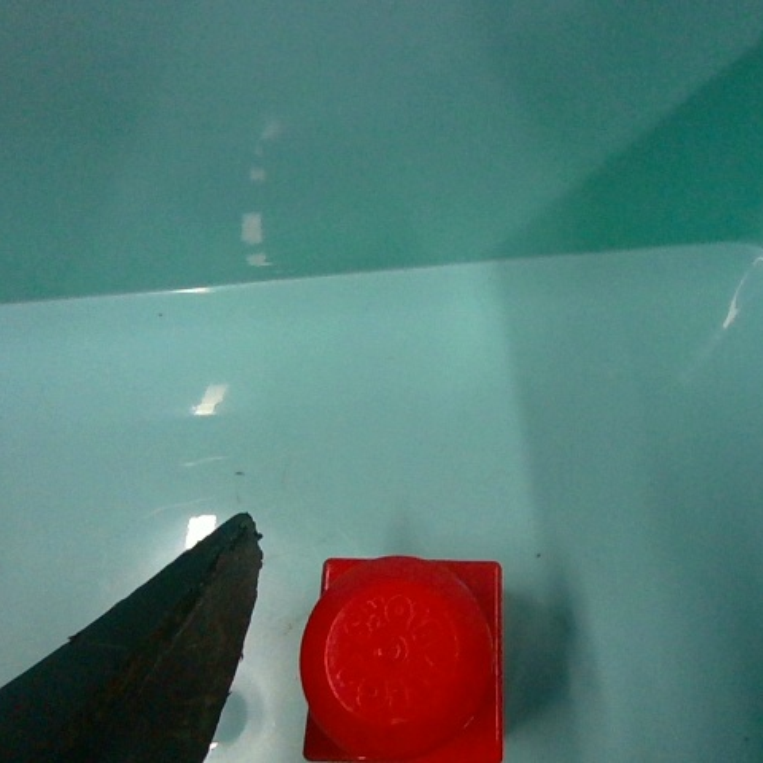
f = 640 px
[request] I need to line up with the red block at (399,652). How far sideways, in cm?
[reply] left 1.7 centimetres
